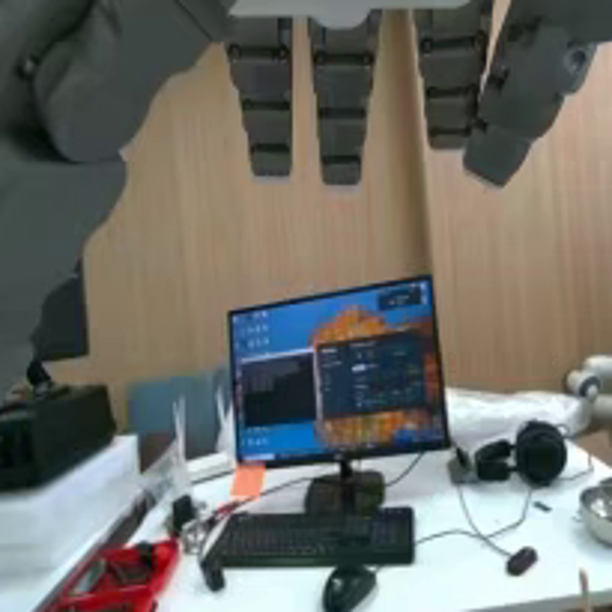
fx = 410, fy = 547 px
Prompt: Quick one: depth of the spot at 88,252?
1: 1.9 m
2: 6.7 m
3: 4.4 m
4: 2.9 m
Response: 4: 2.9 m

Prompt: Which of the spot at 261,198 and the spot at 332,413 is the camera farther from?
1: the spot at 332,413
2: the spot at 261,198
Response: 2: the spot at 261,198

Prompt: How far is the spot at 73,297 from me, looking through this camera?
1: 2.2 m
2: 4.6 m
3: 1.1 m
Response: 3: 1.1 m

